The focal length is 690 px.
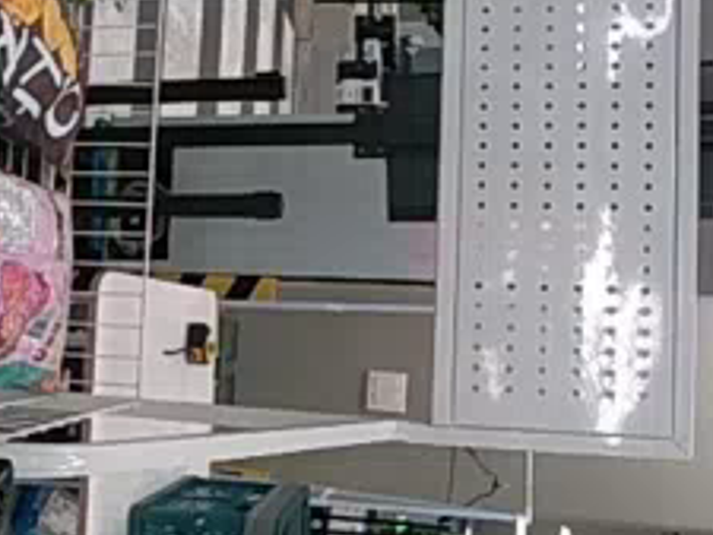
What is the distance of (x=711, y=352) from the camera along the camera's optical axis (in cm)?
210.8

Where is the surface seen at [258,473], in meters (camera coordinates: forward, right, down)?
(2.154, -0.317, 0.657)

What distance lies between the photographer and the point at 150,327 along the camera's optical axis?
1.156 meters

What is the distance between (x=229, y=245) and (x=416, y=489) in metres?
0.976

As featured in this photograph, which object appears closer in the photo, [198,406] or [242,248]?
[198,406]

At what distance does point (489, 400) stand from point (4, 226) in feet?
1.226

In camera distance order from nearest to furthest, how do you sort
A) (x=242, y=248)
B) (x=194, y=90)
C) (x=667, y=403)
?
(x=667, y=403) → (x=194, y=90) → (x=242, y=248)

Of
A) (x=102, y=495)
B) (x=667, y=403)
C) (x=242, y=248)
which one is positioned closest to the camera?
(x=667, y=403)

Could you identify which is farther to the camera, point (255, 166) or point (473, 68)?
point (255, 166)

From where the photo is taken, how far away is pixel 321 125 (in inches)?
58.16

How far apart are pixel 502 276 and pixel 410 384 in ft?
5.373

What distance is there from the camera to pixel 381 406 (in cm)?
214.8

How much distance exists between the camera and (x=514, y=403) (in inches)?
21.26

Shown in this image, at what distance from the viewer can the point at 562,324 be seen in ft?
1.784

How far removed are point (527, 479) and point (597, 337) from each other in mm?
1477

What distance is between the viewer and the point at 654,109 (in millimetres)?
558

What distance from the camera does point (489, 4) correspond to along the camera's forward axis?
1.863 feet

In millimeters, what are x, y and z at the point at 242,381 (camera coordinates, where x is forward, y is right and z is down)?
(2205, -376, 371)

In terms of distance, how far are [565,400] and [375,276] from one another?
5.507 feet

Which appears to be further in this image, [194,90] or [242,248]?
[242,248]

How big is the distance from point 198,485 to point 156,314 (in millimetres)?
325

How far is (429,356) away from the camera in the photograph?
7.068 feet

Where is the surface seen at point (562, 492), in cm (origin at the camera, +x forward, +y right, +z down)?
(208.5, 60.0, 66.6)
